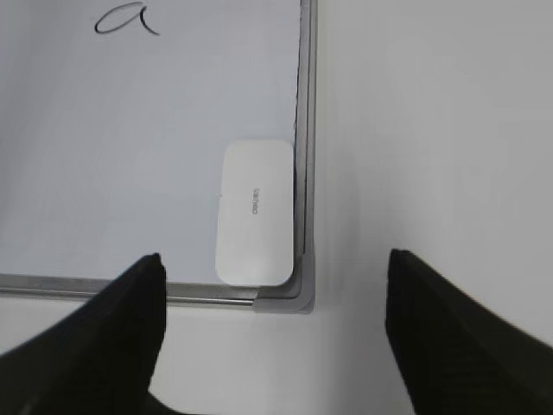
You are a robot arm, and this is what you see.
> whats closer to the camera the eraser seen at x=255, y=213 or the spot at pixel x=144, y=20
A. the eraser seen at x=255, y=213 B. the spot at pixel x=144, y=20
A
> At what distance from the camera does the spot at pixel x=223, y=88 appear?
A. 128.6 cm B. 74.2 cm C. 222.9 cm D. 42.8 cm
D
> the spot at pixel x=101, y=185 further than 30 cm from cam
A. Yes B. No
A
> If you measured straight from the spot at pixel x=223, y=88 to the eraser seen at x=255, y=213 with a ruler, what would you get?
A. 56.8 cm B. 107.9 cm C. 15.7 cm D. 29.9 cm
C
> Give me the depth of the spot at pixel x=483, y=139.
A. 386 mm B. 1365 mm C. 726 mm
A
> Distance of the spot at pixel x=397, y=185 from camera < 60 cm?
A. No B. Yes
B
